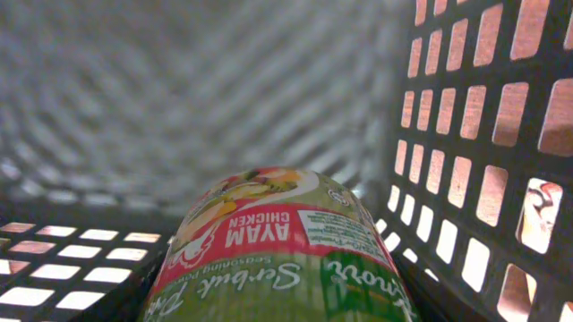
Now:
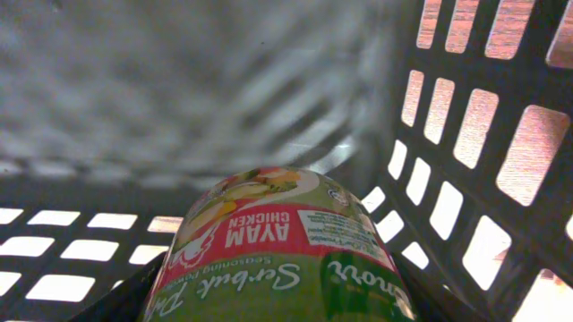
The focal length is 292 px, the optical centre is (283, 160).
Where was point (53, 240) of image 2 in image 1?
[146, 251]
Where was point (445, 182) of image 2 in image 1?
[423, 206]
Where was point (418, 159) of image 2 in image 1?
[407, 195]
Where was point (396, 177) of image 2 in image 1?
[393, 210]
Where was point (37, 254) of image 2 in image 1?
[137, 259]
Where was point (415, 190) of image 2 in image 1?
[406, 216]
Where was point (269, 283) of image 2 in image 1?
on the gripper
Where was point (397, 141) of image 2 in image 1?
[393, 186]
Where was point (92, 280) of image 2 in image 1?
hidden
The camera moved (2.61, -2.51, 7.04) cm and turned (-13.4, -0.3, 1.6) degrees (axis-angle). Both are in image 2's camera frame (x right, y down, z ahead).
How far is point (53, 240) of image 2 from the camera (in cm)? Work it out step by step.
Match in image 1: (146, 251)
Lens distortion: small
With the camera's turn undone = (146, 251) rotated by (13.4, 0.3, -1.6) degrees = (155, 183)
Disparity in x = 155 - 53 = 102 px
Pixels from centre = 155 - 283 = -128 px
Depth = (focal length * move right - pixels from centre * move ahead) / disparity = (292 * 2.61 - (-128) * 7.04) / 102 = (762.12 - (-901.12)) / 102 = 1663.24 / 102 = 16.3 cm
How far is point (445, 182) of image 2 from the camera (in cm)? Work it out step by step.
Match in image 1: (423, 206)
Lens distortion: small
With the camera's turn undone = (423, 206) rotated by (13.4, 0.3, -1.6) degrees = (424, 133)
Disparity in y = 133 - 182 = -49 px
Pixels from centre = 133 - 160 = -27 px
Depth = (focal length * move down - pixels from centre * move ahead) / disparity = (292 * (-2.51) - (-27) * 7.04) / (-49) = (-732.92 - (-190.08)) / (-49) = -542.84 / (-49) = 11.1 cm
